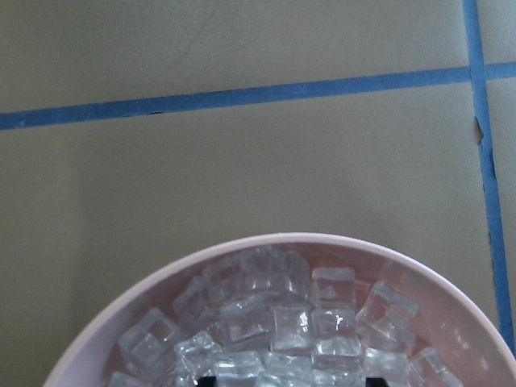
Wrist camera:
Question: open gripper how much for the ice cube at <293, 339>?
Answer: 0.019 m.

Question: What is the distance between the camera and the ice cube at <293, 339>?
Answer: 0.182 m.

